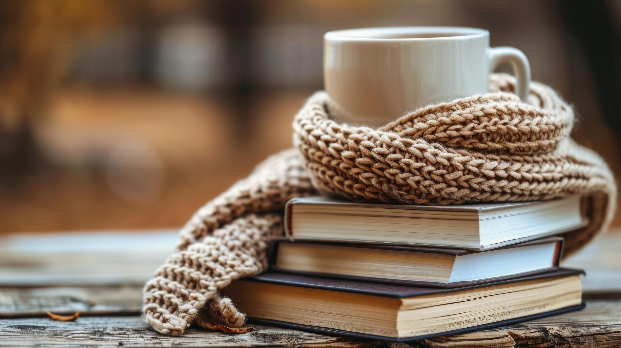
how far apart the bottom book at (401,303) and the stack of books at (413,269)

0.032 m

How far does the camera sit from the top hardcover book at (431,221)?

0.480 m

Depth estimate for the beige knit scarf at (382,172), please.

0.478 m

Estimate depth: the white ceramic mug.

0.497 m

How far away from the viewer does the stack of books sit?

0.483 m

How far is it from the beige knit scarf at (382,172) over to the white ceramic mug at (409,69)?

0.069 m

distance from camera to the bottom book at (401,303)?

0.457 m

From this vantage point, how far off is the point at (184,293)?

0.495 m

